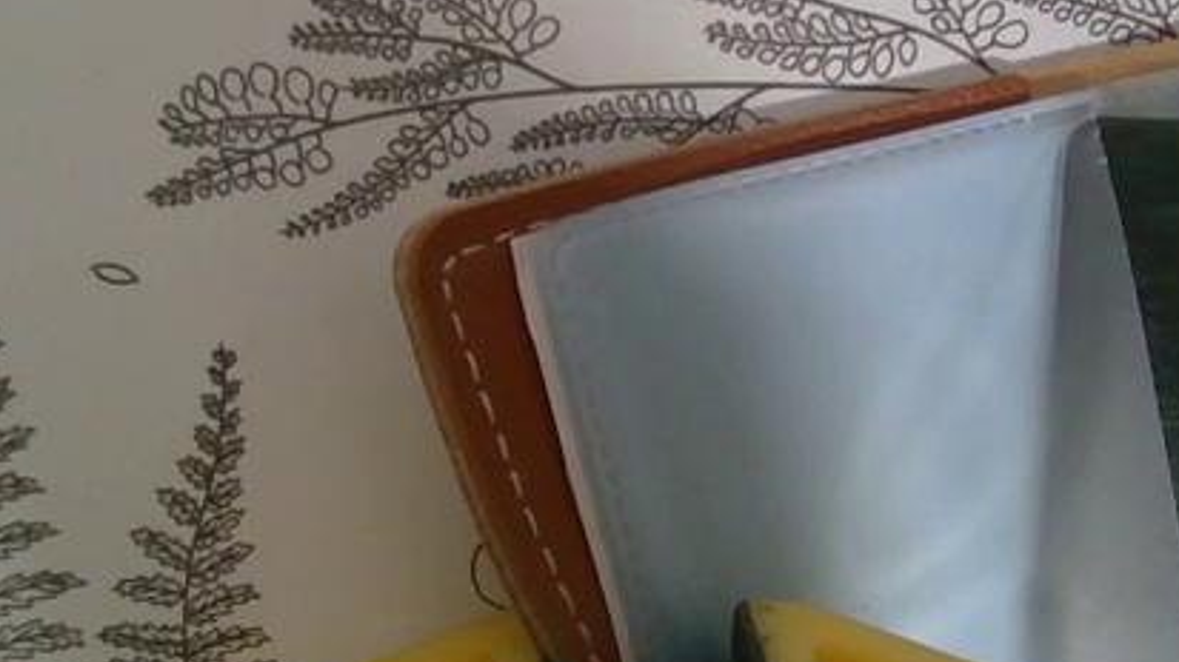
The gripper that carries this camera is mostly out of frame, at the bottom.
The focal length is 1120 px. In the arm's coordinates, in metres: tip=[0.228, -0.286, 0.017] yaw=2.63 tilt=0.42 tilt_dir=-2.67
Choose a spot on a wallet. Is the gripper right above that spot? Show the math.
Wallet: pixel (820, 360)
Going straight down, the gripper lands at: (659, 656)
Gap right in the picture ≈ 0.014 m
Gap up in the picture ≈ 0.024 m
Picture right, in the arm's axes = (cos(yaw), sin(yaw)) = (cos(2.63), sin(2.63)) = (-0.872, 0.490)
Picture up, in the arm's axes = (-sin(yaw), cos(yaw)) = (-0.490, -0.872)
Move = gap right · picture right + gap up · picture up = 0.014 · (-0.872, 0.490) + 0.024 · (-0.490, -0.872) = (-0.024, -0.014) m
Goal = tip + move = (0.228, -0.286) + (-0.024, -0.014) = (0.204, -0.300) m
Length of the move = √((-0.024)² + (-0.014)²) = 0.028 m
Lined up (within 0.02 m)? 0.028 ≥ 0.02, so no
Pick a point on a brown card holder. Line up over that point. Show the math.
Brown card holder: pixel (461, 292)
Going straight down, the gripper lands at: (659, 656)
Gap right in the picture ≈ -0.015 m
Gap up in the picture ≈ 0.031 m
Picture right, in the arm's axes = (cos(yaw), sin(yaw)) = (cos(2.63), sin(2.63)) = (-0.872, 0.490)
Picture up, in the arm's axes = (-sin(yaw), cos(yaw)) = (-0.490, -0.872)
Move = gap right · picture right + gap up · picture up = -0.015 · (-0.872, 0.490) + 0.031 · (-0.490, -0.872) = (-0.002, -0.034) m
Goal = tip + move = (0.228, -0.286) + (-0.002, -0.034) = (0.226, -0.320) m
Length of the move = √((-0.002)² + (-0.034)²) = 0.034 m
Lined up already (within 0.02 m)? 0.034 ≥ 0.02, so no
